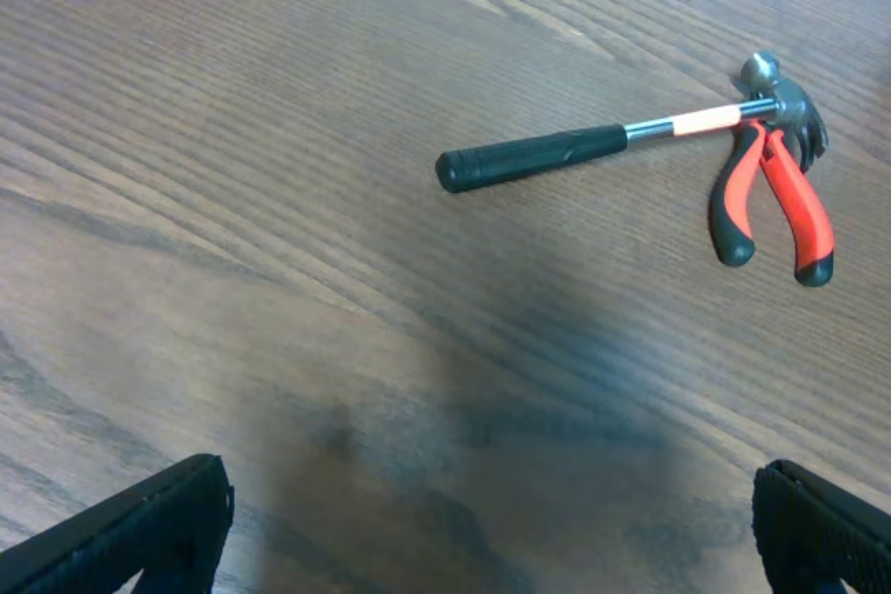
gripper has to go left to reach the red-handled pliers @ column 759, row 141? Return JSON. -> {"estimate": false}
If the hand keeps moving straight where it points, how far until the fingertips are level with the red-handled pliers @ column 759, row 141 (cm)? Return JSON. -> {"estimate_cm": 18}
